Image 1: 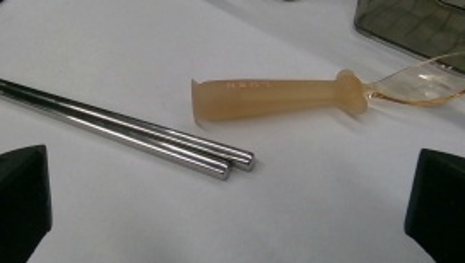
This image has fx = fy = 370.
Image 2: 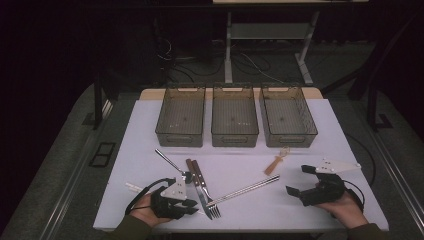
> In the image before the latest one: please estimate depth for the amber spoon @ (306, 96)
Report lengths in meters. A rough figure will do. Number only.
0.18
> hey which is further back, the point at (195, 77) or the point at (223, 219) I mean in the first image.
point at (195, 77)
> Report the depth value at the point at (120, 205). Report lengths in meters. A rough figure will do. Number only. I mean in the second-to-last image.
0.15
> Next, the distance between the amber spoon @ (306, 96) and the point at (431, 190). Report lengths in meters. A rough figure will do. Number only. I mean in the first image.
0.09
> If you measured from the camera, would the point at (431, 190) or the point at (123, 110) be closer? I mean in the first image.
point at (431, 190)
